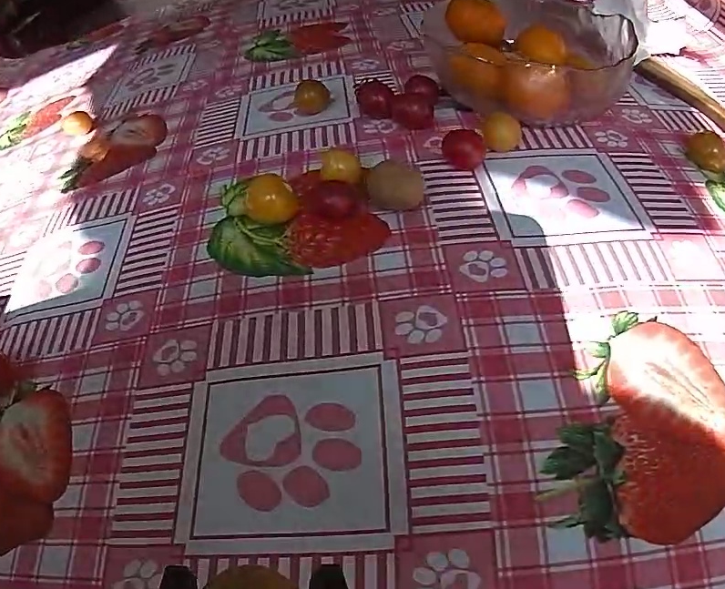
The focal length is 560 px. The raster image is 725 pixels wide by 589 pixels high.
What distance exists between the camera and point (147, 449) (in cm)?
18.7

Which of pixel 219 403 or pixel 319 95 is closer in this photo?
pixel 219 403

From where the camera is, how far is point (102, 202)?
0.308 metres

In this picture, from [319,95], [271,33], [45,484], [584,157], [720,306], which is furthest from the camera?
[271,33]

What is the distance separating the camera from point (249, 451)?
7.12 inches

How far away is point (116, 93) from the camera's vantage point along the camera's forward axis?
1.440 ft

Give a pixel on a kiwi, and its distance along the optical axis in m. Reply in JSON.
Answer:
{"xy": [396, 184], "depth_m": 0.244}

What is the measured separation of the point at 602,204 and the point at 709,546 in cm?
15.8

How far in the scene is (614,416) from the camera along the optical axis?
174mm

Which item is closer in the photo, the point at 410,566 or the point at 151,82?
the point at 410,566

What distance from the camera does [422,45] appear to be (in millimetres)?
390

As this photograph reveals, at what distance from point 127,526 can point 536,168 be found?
0.244m

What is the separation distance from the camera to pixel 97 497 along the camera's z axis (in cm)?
17.5

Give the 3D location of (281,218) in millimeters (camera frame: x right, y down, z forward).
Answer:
(-36, -35, 257)

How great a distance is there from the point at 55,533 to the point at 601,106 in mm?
326

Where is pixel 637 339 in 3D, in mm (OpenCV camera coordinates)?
(104, 10, 194)

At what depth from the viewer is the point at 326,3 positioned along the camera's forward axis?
50.2 cm

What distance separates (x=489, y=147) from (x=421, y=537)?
200mm
